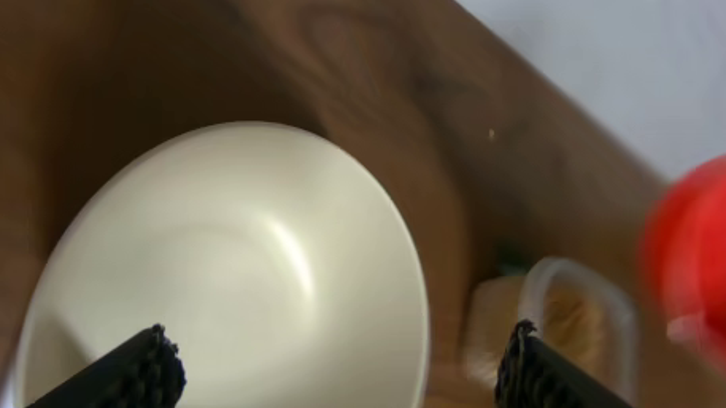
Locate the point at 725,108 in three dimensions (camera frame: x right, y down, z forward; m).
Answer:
(0.399, -0.106, 0.574)

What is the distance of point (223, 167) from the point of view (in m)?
0.216

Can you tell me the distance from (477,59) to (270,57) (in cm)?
22.0

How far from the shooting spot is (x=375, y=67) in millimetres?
385

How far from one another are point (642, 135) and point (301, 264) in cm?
55.0

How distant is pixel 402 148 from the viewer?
1.290 feet

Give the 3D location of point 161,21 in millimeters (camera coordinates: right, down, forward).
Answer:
(-113, -103, 281)

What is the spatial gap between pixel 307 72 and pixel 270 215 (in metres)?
0.125

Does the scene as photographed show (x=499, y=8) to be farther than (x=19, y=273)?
Yes

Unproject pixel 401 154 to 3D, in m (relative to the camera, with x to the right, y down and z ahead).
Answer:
(0.028, -0.038, 0.391)

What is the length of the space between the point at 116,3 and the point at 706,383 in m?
0.831

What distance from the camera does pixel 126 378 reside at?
2.99 inches

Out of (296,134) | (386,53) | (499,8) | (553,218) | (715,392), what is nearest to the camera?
(296,134)

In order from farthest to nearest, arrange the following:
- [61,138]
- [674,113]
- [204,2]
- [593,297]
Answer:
[674,113]
[593,297]
[204,2]
[61,138]

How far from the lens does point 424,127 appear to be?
41.2cm

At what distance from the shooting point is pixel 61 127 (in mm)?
243

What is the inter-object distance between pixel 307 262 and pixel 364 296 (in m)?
0.036

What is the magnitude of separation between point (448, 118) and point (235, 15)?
19.8 centimetres

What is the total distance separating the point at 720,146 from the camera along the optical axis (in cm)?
65.6

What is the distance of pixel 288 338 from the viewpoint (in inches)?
10.43

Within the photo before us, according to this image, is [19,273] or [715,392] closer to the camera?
[19,273]

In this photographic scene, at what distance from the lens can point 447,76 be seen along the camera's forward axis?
436mm

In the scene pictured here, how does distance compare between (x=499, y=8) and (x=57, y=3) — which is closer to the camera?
(x=57, y=3)
